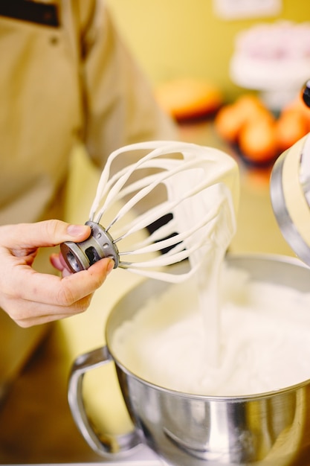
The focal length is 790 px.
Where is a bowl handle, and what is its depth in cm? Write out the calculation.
Position in the image: (81, 415)
Opposite edges: (78, 356), (114, 458)
Span in pixels = √((114 − 78)² + (458 − 356)²) = 108 px
Actual span ≈ 9.9 cm
Depth = focal length × actual span / span in pixels = 790 × 9.9 / 108 = 72.4 cm
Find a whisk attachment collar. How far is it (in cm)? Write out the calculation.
Position in the image: (90, 249)
Opposite edges: (64, 259), (113, 241)
Span in pixels = √((113 − 64)² + (259 − 241)²) = 52 px
Actual span ≈ 4.2 cm
Depth = focal length × actual span / span in pixels = 790 × 4.2 / 52 = 63.8 cm
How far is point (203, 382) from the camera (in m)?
0.739
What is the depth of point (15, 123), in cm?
94.9
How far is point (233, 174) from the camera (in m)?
0.690
